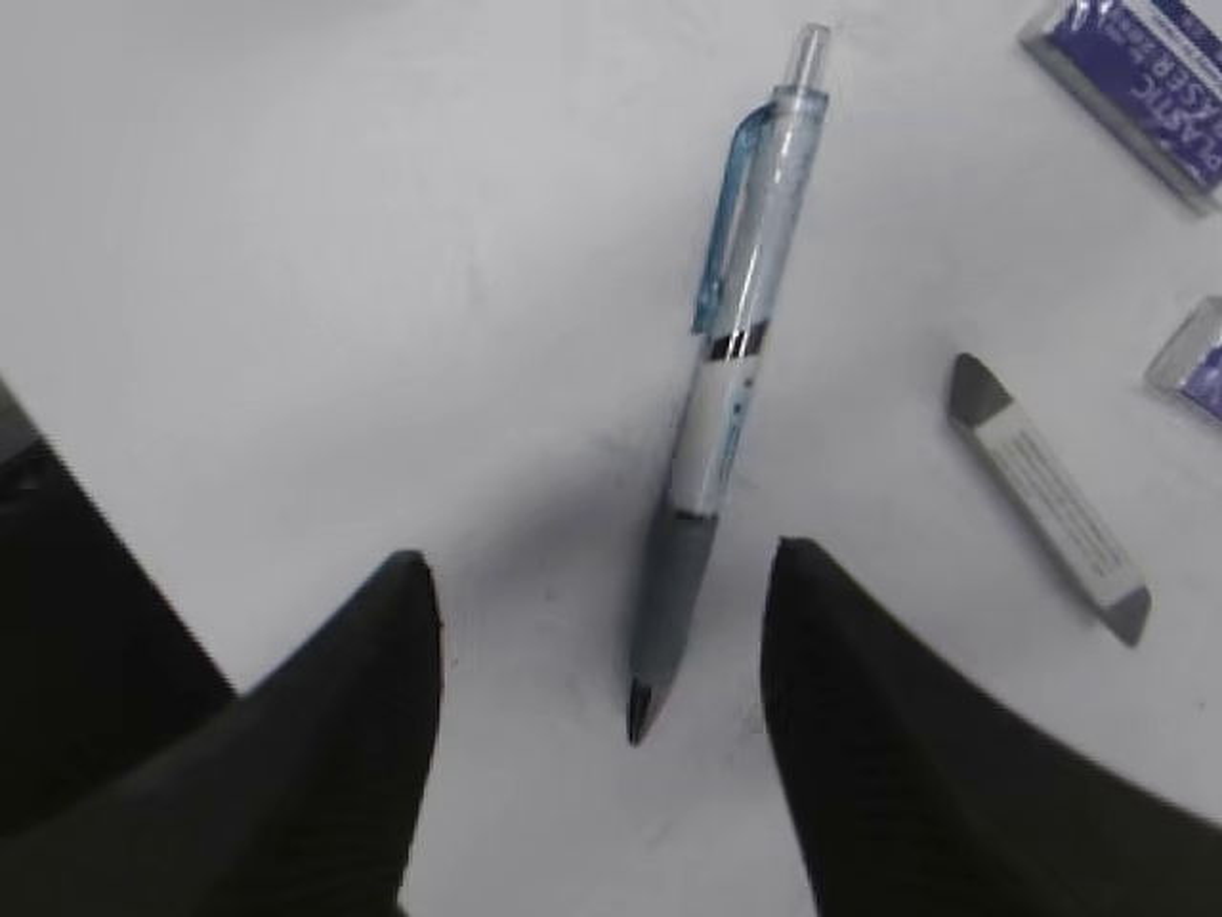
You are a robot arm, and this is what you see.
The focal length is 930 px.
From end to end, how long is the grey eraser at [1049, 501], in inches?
2.5

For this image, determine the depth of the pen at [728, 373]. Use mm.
172

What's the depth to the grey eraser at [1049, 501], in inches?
7.1

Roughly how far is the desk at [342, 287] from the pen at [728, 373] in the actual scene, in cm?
7.5

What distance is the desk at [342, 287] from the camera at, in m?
0.179

